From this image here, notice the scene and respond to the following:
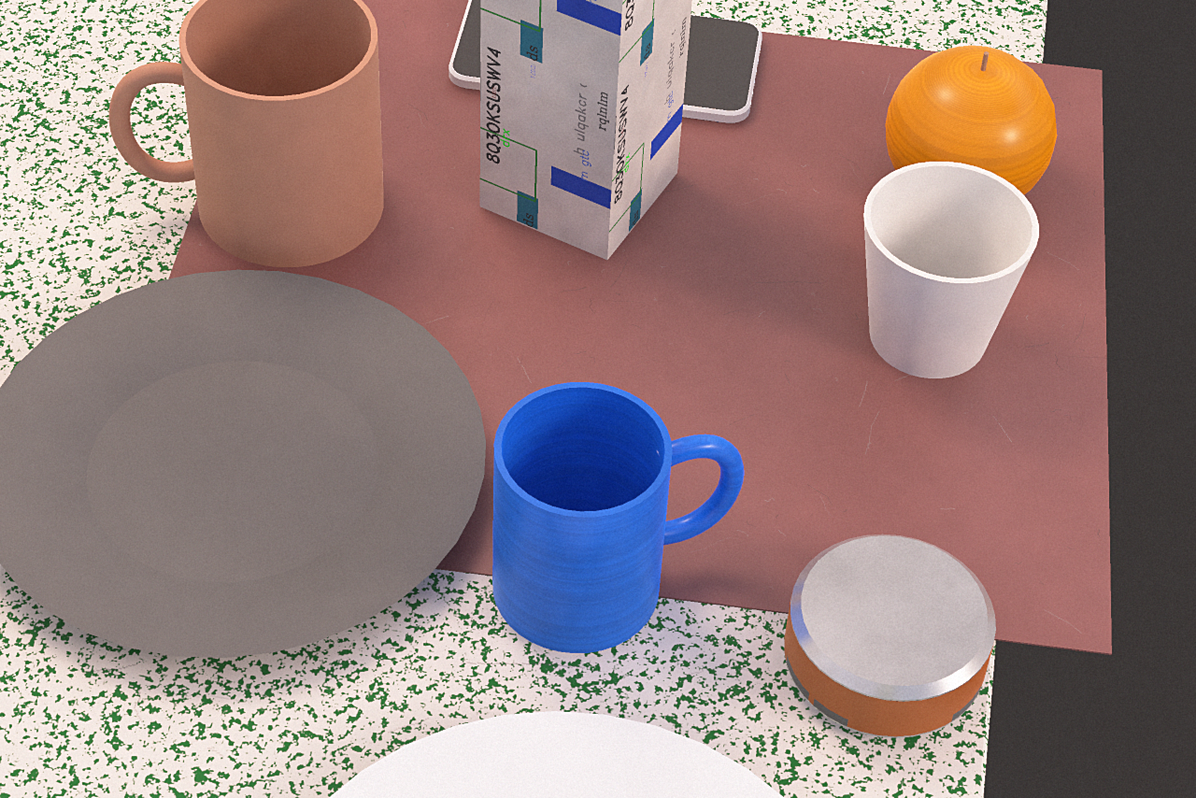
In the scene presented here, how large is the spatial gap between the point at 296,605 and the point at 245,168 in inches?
8.76

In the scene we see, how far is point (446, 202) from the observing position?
46.89 inches

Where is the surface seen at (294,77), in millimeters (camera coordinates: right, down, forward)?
(-149, -158, 1182)

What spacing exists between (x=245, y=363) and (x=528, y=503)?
0.713 feet

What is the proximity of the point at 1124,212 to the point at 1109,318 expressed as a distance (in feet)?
0.53

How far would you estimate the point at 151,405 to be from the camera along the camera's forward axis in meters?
1.09

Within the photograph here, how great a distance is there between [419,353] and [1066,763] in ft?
3.80

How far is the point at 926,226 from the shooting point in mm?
1132

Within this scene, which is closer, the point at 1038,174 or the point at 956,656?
the point at 956,656

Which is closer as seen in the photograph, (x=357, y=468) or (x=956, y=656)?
(x=956, y=656)

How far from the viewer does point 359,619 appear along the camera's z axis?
3.278ft

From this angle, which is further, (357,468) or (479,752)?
(357,468)

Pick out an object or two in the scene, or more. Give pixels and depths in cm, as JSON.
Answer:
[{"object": "cup", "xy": [946, 241], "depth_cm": 113.7}, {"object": "mug", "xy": [590, 554], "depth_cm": 96.1}]

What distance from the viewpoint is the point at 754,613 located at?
1030 millimetres

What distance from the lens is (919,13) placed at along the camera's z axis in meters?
1.31

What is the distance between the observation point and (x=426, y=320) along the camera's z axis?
1.14 metres

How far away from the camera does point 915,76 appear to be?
1.17m

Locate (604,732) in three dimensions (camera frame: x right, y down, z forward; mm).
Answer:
(2, 134, 963)
